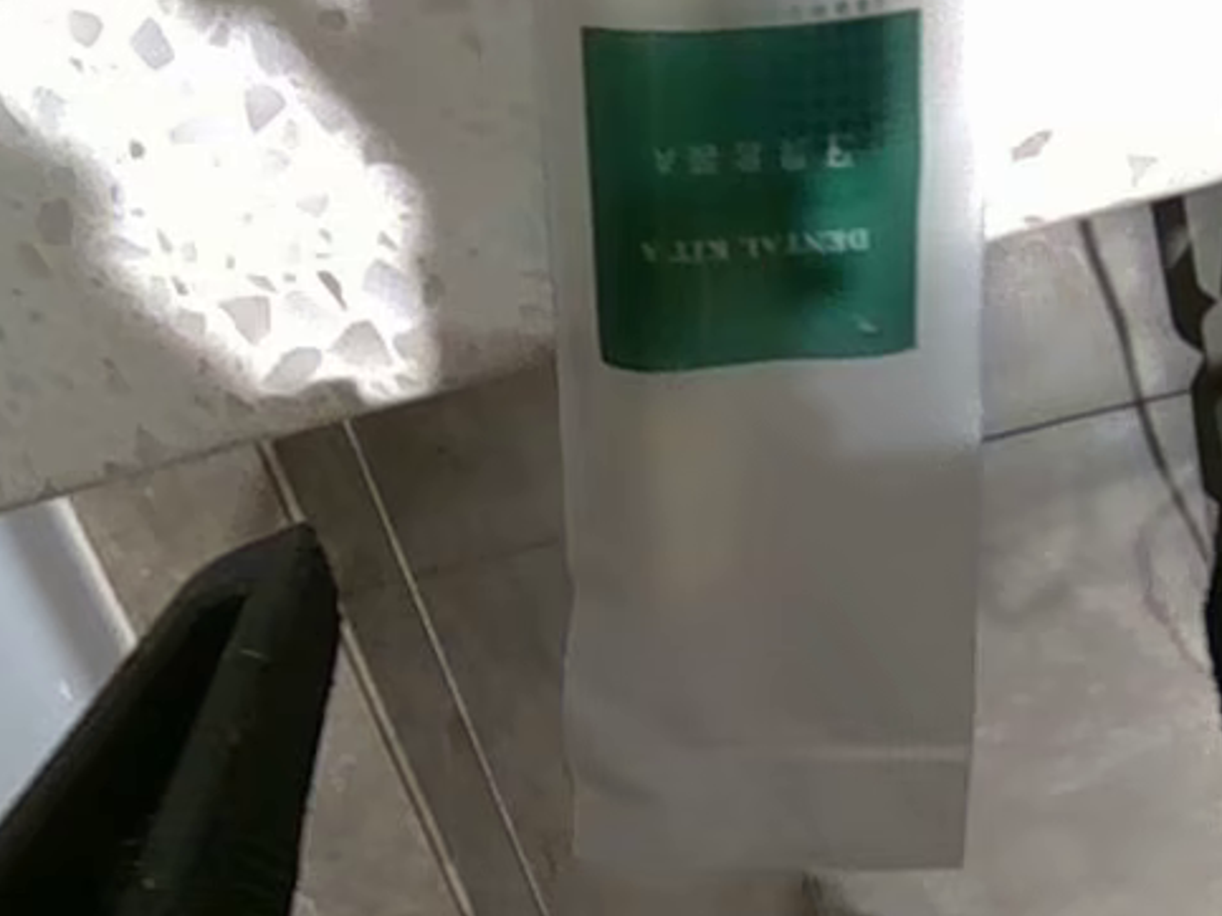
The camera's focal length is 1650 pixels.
| the green label breadth | 2.7 centimeters |
| the green label distance to camera | 13.3 centimeters |
